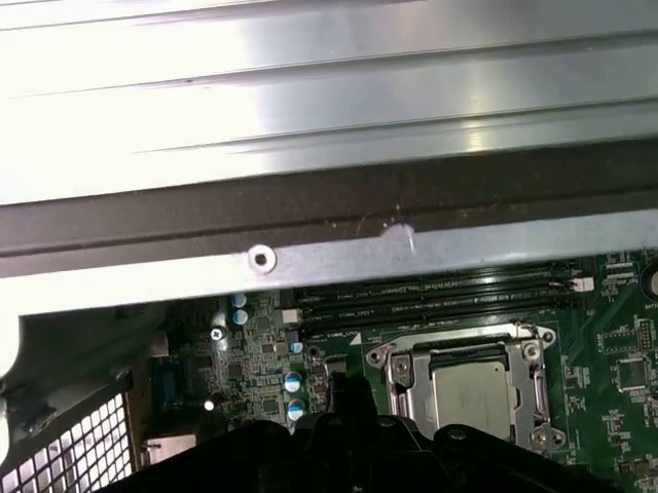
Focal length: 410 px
distance point <311, 150> and point <277, 215>
Give it in centimetres. Just the number.
18.2

How far is point <521, 340> from me, looking through this camera? Give it in centimetres. Just the number.
21.4

Determine whether point <219, 238> is positioned at a distance of less than 10 cm from the camera. Yes or no?
yes

Find the depth of point <570, 254>. Give it in centimetres. Just the number.
6.8

Is point <636, 182> nearer the camera than point <311, 150> is? Yes or no?
yes

Does point <210, 127> lie farther from the camera than point <277, 215>? Yes or no?
yes

